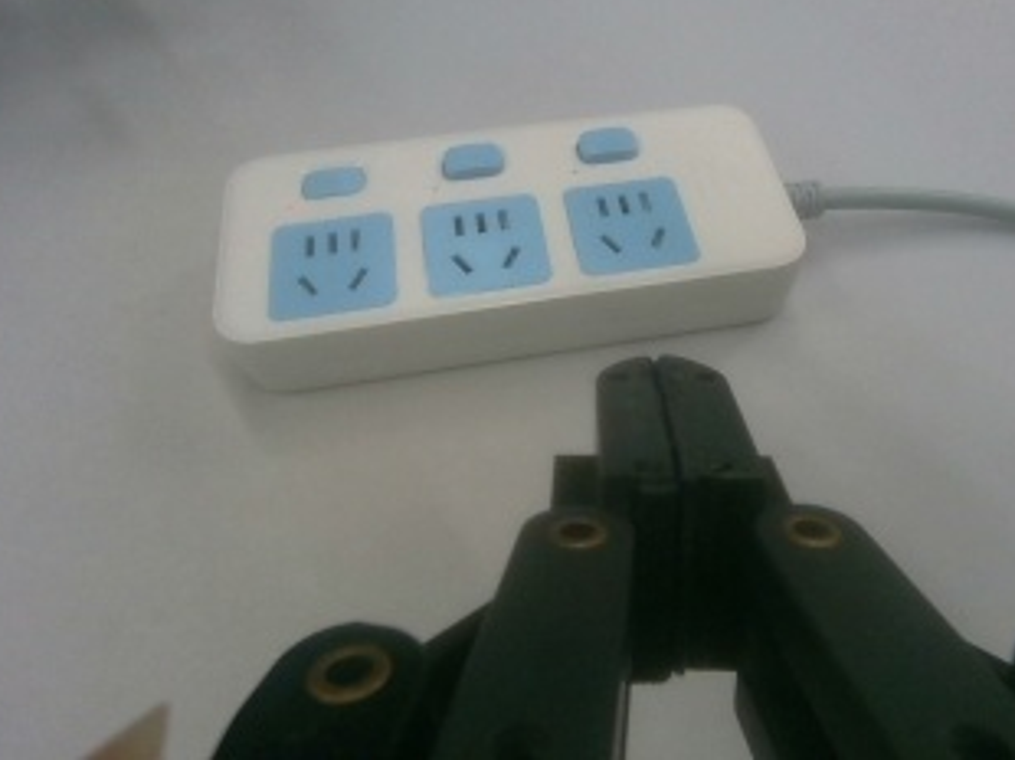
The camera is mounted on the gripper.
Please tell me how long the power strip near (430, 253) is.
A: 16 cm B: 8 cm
A
